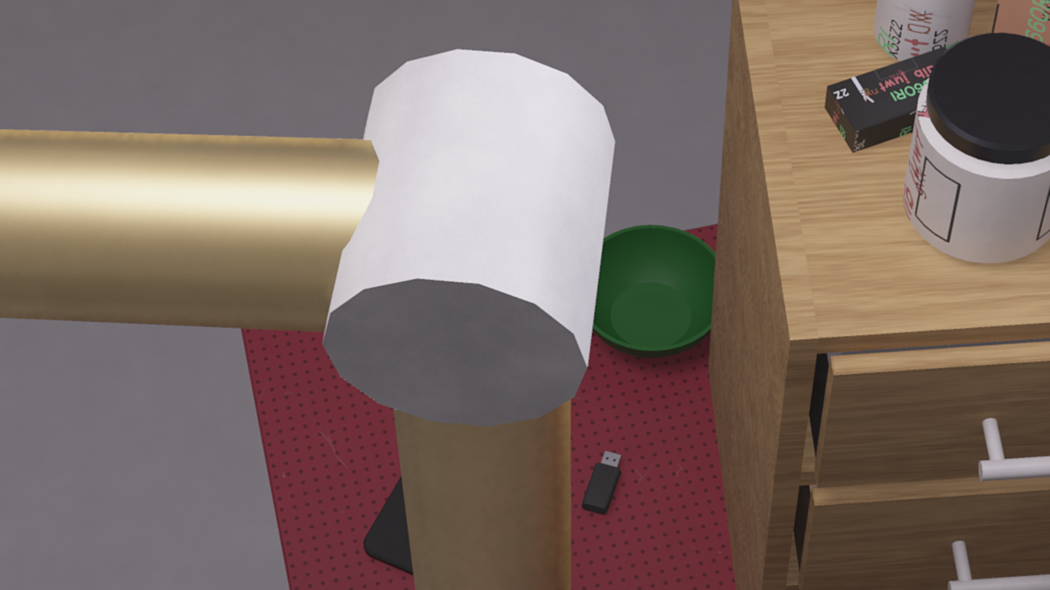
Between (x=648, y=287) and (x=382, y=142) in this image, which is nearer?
(x=382, y=142)

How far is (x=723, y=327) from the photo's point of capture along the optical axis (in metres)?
1.559

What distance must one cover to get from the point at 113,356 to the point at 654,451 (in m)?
1.011

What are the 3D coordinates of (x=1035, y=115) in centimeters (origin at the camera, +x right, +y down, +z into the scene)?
(25.4, -8.9, 115.6)

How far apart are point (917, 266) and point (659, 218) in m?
1.377

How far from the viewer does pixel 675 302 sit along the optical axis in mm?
1730

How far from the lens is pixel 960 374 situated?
1218mm

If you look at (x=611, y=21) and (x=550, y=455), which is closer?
(x=550, y=455)

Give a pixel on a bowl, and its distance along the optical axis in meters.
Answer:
(654,291), 1.736 meters

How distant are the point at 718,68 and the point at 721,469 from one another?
1145 mm

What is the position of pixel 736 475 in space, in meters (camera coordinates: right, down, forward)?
(0.140, 0.120, 1.542)

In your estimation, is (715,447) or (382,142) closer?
(382,142)

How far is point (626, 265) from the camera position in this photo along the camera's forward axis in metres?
1.737

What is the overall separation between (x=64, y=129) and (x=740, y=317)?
143.5cm

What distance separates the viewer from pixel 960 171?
3.828ft

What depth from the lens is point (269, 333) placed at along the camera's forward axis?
1730 millimetres

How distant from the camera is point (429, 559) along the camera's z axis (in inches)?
42.09

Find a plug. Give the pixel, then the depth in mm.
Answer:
(602, 484), 1635 mm

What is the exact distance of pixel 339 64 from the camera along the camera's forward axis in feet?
9.000
